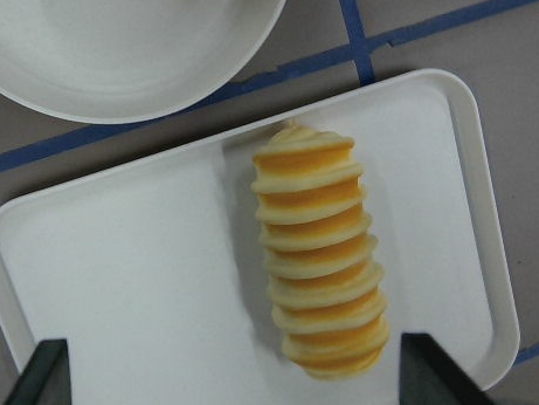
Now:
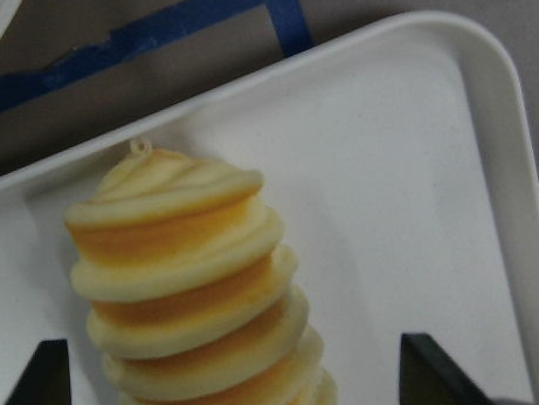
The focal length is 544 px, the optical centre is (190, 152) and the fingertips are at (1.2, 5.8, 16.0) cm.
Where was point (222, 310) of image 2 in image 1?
[337, 200]
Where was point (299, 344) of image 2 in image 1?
[367, 233]
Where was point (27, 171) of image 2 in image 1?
[232, 131]
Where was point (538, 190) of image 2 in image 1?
[488, 168]
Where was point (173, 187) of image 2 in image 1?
[317, 138]
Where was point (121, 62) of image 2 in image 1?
[280, 82]
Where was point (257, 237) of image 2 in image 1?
[353, 168]
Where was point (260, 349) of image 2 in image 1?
[351, 225]
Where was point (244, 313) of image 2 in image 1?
[347, 203]
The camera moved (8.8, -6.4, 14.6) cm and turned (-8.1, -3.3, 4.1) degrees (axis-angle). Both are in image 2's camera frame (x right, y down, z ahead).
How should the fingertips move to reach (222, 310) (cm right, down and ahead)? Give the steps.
Same point in image 1: (337, 200)
Lens distortion: small
Without the rotation = (337, 200) rotated by (8.1, 3.3, -4.1) degrees = (371, 111)
Parallax in y = 111 - 310 = -199 px
Pixels from centre = 111 - 152 = -41 px
Depth = (focal length * move down - pixels from centre * move ahead) / parallax = (544 * (-6.4) - (-41) * 14.6) / (-199) = (-3481.6 - (-598.6)) / (-199) = -2883 / (-199) = 14.5 cm
Right of the camera = (x - centre x) * depth / focal length = (222 - 190) * 14.5 / 544 = 0.9 cm
Down from the camera = (y - centre y) * depth / focal length = (310 - 152) * 14.5 / 544 = 4.2 cm
From the fingertips = (right, down, depth) - fingertips = (0.9, 4.2, 14.5) - (1.2, 5.8, 16.0) = (-0.3, -1.6, -1.5) cm
Is that point where the fingertips would close? maybe
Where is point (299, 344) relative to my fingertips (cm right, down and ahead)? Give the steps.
Same point in image 1: (367, 233)
Lens distortion: small
Without the rotation = (367, 233) rotated by (8.1, 3.3, -4.1) degrees = (403, 142)
Parallax in y = 142 - 344 = -202 px
Pixels from centre = 142 - 152 = -10 px
Depth = (focal length * move down - pixels from centre * move ahead) / parallax = (544 * (-6.4) - (-10) * 14.6) / (-202) = (-3481.6 - (-146)) / (-202) = -3335.6 / (-202) = 16.5 cm
Right of the camera = (x - centre x) * depth / focal length = (299 - 190) * 16.5 / 544 = 3.3 cm
Down from the camera = (y - centre y) * depth / focal length = (344 - 152) * 16.5 / 544 = 5.8 cm
From the fingertips = (right, down, depth) - fingertips = (3.3, 5.8, 16.5) - (1.2, 5.8, 16.0) = (2.1, 0.0, 0.5) cm
Is that point where the fingertips would close? maybe
